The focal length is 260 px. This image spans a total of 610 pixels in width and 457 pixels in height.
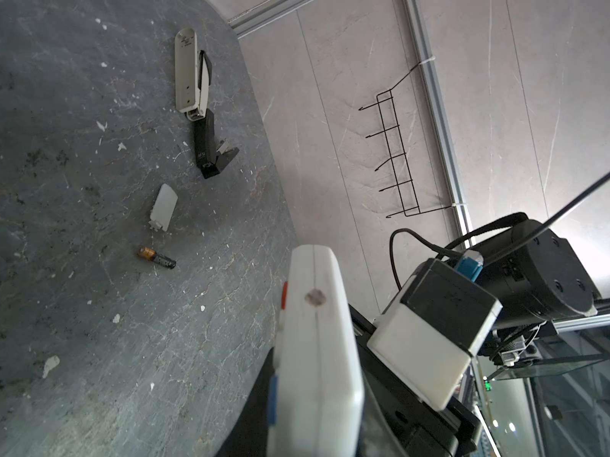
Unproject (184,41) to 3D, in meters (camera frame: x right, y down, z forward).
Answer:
(-0.199, -0.291, 0.418)

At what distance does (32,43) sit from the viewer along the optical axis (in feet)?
0.73

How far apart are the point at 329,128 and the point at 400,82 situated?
8.90 inches

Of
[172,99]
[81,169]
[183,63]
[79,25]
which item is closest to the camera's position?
[81,169]

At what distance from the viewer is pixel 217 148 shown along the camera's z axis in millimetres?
460

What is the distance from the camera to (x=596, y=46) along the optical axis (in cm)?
58.2

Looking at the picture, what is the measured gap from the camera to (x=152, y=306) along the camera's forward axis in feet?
0.91

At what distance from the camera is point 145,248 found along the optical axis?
0.902 ft

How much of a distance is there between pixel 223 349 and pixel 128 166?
0.25 m

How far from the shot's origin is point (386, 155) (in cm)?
74.0

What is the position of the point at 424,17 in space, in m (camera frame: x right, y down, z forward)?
(0.316, -0.522, 0.645)

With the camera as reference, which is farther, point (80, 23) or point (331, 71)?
point (331, 71)

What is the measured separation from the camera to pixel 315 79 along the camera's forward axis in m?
0.74

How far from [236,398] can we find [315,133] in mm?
651

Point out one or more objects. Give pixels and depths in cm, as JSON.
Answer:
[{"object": "detached white cover", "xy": [163, 208], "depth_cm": 31.3}]

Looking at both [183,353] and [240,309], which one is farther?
[240,309]

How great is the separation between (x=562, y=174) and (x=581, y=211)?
10.4 cm

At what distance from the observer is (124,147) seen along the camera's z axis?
0.29 m
